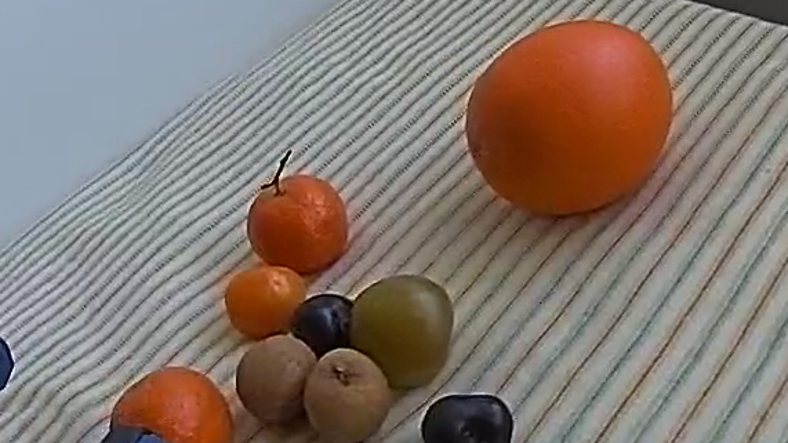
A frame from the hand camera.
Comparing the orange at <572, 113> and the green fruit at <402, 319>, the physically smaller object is the green fruit.
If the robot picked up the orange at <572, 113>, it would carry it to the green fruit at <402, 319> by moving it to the left in the frame.
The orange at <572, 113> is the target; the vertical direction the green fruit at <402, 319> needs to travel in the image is up.
